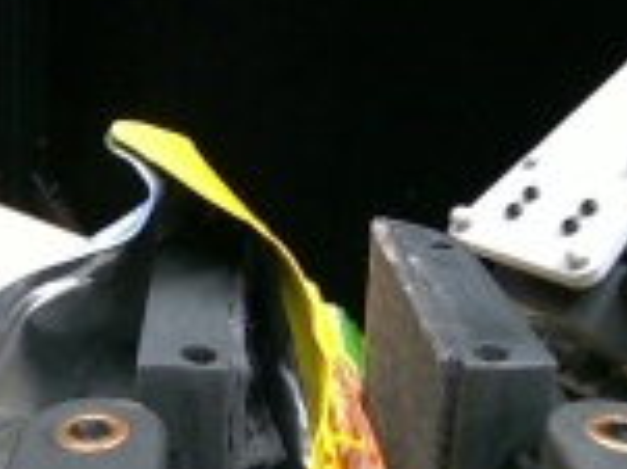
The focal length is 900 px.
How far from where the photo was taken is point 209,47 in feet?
4.237

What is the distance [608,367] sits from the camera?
0.735 ft

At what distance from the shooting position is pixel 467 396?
81 millimetres

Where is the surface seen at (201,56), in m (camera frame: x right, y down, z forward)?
(-0.164, -0.255, 1.305)

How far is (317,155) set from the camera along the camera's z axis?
122.5 centimetres

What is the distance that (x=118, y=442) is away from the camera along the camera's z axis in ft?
0.235

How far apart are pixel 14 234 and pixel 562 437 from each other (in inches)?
25.76

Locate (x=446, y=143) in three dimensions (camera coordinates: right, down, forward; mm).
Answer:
(157, -108, 1106)

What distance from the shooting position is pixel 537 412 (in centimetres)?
8.2

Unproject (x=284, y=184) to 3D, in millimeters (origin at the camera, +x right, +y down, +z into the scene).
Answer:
(-43, -68, 1270)

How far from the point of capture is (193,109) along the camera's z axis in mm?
1340

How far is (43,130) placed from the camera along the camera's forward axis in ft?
5.149

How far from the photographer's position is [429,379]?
0.283ft

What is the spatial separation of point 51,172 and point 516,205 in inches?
58.67
